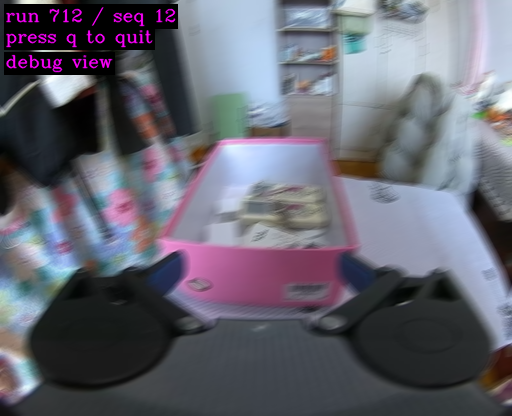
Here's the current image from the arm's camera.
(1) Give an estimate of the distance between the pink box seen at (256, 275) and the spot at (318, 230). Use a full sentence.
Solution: distance from the pink box seen at (256, 275) to the spot at (318, 230) is roughly 17.0cm
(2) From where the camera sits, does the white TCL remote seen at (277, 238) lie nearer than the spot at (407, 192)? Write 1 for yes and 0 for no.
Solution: 1
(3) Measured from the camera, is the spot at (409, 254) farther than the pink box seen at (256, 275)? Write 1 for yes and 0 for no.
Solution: 1
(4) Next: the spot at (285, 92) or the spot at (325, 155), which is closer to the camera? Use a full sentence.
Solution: Measured from the camera, the closer of the spot at (285, 92) and the spot at (325, 155) is the spot at (325, 155).
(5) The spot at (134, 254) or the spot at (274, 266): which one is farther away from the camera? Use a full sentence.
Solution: Between the spot at (134, 254) and the spot at (274, 266), the one lying at greater depth is the spot at (134, 254).
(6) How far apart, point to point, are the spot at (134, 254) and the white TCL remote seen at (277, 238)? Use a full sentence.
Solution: The spot at (134, 254) and the white TCL remote seen at (277, 238) are 80.9cm apart.
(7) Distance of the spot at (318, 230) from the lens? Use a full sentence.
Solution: The spot at (318, 230) lies at roughly 38.1cm from the camera.
